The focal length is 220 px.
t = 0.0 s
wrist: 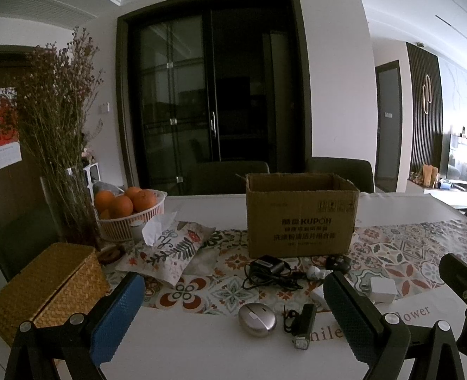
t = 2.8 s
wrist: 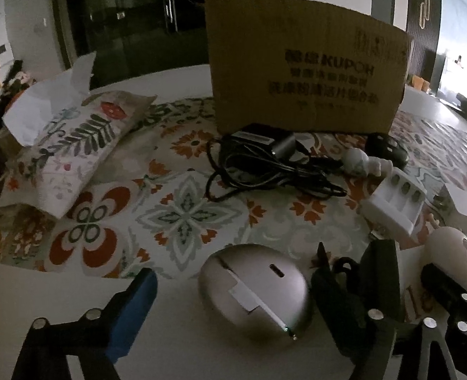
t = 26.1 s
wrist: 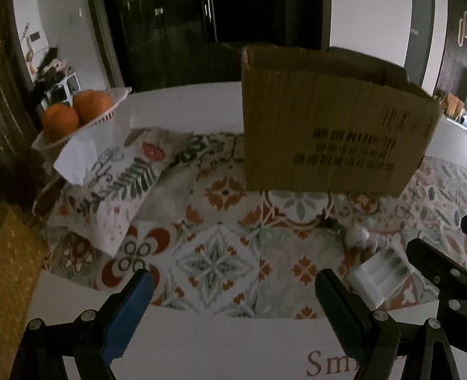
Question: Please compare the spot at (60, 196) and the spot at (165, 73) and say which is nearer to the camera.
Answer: spot at (60, 196)

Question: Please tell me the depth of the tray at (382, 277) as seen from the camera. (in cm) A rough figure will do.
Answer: 17

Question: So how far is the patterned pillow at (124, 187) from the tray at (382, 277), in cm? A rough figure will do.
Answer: 30

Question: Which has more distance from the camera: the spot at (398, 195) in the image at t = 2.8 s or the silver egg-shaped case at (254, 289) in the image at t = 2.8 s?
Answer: spot at (398, 195) in the image at t = 2.8 s

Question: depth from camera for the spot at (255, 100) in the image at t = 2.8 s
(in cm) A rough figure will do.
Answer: 20

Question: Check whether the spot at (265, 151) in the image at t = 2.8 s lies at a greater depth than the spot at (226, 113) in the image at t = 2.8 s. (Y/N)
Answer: N

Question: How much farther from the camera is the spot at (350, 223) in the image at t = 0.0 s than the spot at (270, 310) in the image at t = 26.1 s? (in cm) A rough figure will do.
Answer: 23

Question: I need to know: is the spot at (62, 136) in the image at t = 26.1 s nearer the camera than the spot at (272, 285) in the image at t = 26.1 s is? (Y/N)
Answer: N

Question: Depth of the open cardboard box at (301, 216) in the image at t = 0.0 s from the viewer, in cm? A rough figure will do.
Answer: 40

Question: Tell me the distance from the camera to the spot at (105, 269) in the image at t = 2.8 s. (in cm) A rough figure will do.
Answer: 13

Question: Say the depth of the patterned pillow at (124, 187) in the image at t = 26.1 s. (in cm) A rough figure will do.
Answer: 23

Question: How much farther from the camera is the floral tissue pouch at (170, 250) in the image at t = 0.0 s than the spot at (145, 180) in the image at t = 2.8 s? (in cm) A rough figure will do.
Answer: 20

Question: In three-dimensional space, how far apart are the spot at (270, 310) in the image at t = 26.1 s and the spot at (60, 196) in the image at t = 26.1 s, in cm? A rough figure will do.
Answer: 28

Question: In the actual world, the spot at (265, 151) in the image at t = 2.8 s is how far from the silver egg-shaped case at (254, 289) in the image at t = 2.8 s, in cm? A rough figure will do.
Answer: 10

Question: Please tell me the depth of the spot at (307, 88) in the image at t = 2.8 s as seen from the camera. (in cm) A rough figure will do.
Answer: 19

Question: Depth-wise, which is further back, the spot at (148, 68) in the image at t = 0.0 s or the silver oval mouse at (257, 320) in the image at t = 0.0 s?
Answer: spot at (148, 68) in the image at t = 0.0 s

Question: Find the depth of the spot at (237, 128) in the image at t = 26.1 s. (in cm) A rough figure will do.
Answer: 38

